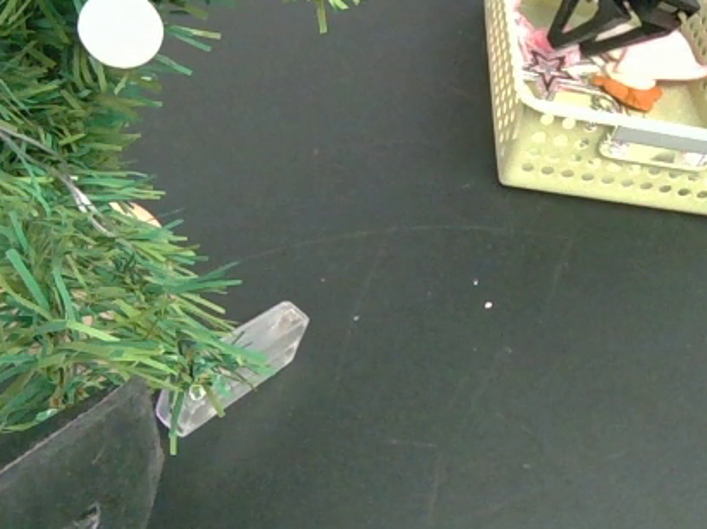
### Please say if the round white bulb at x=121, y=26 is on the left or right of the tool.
left

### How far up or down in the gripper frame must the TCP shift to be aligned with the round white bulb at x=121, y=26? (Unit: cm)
4.4 up

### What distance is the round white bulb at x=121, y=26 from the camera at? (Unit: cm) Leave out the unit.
13.2

